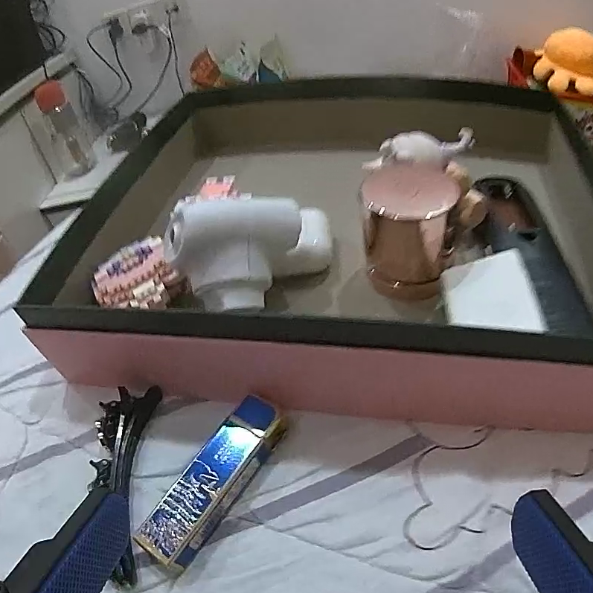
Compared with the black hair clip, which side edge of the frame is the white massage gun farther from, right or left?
left
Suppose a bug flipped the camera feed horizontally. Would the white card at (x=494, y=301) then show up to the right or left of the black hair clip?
left
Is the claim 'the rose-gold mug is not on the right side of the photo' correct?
no
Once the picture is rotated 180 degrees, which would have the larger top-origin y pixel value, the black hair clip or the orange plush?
the orange plush
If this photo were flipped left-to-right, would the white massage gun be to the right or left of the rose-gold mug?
right
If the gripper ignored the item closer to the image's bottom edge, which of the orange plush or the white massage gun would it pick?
the orange plush
